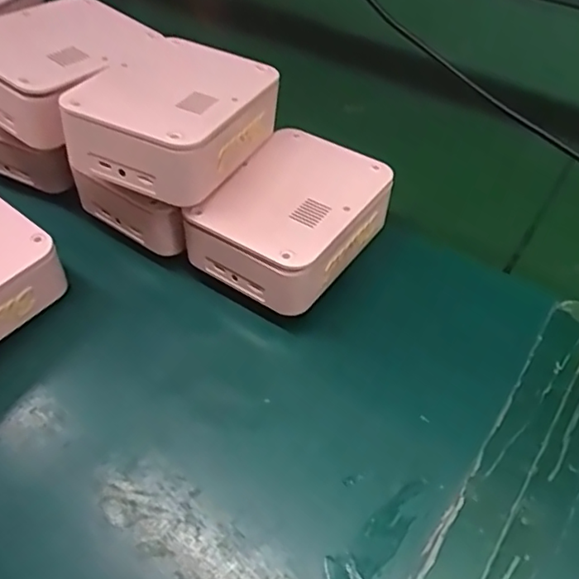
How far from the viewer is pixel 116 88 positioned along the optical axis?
388 mm

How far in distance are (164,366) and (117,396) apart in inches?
1.72

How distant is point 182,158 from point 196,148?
1.1 centimetres

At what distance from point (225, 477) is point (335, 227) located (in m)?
0.163

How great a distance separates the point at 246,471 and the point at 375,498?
7.5 cm

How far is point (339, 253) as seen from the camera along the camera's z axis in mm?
389

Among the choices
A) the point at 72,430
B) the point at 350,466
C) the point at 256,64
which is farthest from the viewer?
the point at 256,64

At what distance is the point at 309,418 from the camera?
367 mm

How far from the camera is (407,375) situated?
385 millimetres

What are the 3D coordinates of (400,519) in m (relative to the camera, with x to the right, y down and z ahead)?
(0.061, 0.125, 0.332)

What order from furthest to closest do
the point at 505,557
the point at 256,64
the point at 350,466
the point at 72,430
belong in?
the point at 256,64 → the point at 72,430 → the point at 350,466 → the point at 505,557

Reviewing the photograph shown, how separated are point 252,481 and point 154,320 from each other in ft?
0.542

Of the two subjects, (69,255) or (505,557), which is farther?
(69,255)

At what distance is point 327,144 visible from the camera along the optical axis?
43.8 centimetres

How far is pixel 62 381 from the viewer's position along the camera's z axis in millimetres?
419

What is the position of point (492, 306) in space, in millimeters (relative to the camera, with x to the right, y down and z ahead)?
(139, 12, 418)

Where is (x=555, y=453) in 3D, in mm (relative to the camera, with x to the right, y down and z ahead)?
(151, 94, 348)

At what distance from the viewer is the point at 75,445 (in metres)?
0.382

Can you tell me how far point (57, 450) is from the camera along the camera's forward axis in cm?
37.9

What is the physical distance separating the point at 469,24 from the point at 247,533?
20.69 inches

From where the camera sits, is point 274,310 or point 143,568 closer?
point 143,568

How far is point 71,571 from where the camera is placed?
33.6cm

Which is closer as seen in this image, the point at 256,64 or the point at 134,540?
the point at 134,540
